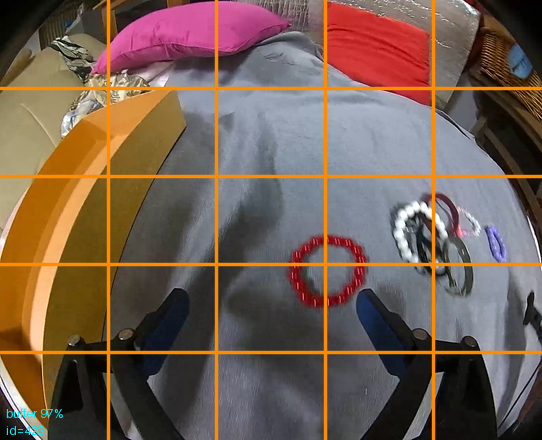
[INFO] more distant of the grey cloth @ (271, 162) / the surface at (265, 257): The grey cloth @ (271, 162)
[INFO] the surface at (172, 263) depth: 14.5 centimeters
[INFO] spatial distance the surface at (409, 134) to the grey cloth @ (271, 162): 24.9 centimeters
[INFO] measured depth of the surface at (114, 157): 12.1 centimeters
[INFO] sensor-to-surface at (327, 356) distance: 11.7 centimeters
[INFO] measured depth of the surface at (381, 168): 20.3 centimeters
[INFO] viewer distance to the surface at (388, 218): 17.0 centimeters
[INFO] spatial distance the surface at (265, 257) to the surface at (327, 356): 8.4 centimeters
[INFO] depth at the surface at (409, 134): 25.6 centimeters
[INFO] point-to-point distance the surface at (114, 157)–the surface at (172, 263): 9.8 centimeters
